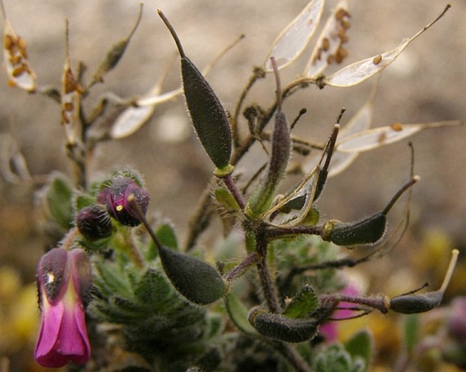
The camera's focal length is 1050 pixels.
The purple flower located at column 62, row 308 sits 12.2 cm from the camera.
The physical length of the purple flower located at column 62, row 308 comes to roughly 1.4 cm.
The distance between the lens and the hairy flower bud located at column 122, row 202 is 12.4 cm.
